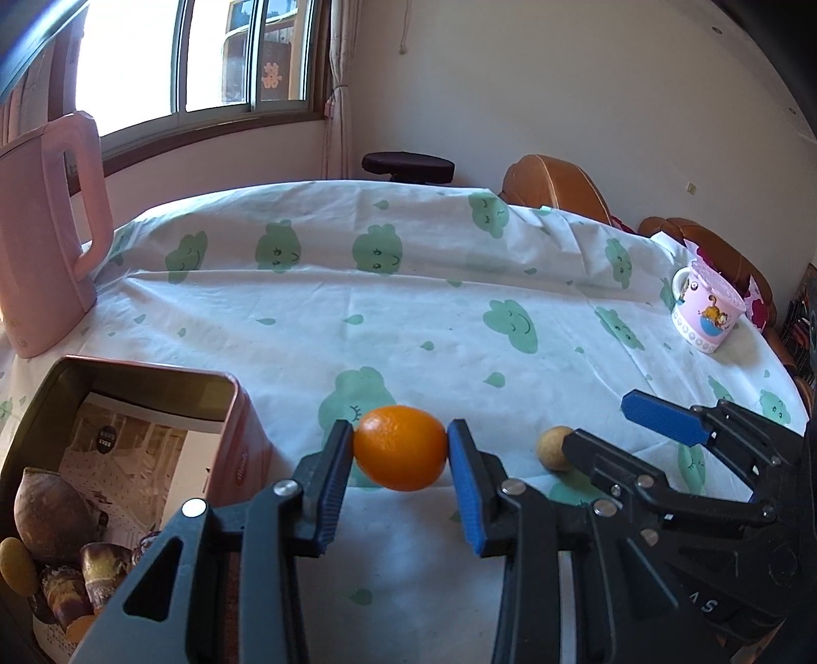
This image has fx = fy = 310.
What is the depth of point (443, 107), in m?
1.727
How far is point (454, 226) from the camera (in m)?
0.280
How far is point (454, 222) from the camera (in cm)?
28.1
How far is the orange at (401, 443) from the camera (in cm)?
12.2
